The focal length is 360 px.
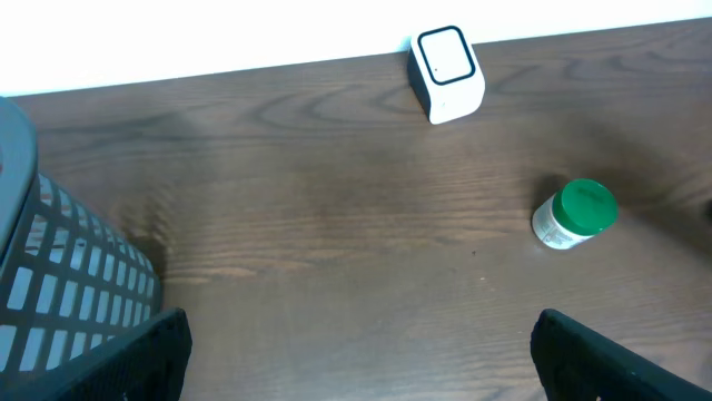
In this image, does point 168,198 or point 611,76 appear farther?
point 611,76

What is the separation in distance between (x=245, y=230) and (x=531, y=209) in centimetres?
40.4

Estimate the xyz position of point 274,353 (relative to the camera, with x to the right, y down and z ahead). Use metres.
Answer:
(-0.102, 0.185, 0.437)

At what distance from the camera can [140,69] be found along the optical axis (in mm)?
587

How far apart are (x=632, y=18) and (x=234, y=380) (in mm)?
869

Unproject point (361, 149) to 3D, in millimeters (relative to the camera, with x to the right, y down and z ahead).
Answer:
(4, -78, 552)

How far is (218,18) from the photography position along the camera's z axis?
1.728 feet

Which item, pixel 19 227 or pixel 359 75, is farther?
pixel 359 75

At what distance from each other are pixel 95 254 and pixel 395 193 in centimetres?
35.7

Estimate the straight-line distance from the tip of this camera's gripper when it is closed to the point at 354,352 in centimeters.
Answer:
37.4

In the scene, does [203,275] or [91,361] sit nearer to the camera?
[91,361]

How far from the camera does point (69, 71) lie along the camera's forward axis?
57.0 cm

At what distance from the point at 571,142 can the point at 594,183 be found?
0.491ft

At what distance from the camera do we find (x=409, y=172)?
1.762 ft

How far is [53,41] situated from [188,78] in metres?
0.181

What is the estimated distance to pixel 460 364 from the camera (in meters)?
0.432

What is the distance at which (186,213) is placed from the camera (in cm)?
51.0

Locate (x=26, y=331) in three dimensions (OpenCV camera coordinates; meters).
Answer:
(-0.216, 0.085, 0.233)

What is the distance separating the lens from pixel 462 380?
425 millimetres

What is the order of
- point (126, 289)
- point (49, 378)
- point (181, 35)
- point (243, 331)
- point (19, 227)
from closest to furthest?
point (49, 378), point (19, 227), point (126, 289), point (243, 331), point (181, 35)

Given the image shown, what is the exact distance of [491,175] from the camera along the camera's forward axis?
21.07 inches

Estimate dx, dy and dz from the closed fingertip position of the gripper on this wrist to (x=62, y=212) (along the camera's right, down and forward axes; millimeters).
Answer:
(-223, -25, 175)

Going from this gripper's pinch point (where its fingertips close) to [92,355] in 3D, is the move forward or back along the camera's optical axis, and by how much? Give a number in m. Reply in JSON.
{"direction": "back", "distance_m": 0.027}

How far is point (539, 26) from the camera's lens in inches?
24.80

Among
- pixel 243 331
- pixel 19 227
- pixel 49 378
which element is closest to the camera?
pixel 49 378

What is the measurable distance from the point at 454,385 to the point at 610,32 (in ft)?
2.203

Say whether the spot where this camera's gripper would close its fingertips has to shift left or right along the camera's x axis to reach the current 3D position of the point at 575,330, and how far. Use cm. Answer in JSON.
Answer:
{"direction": "right", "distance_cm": 5.0}
